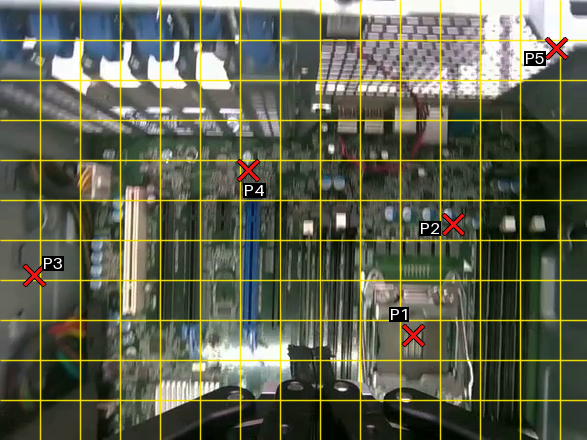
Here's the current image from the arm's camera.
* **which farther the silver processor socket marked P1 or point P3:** the silver processor socket marked P1
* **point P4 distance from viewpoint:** 0.259 meters
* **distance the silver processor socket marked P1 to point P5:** 0.187 meters
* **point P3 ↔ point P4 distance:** 0.147 meters
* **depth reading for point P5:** 0.158 meters
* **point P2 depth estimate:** 0.257 meters
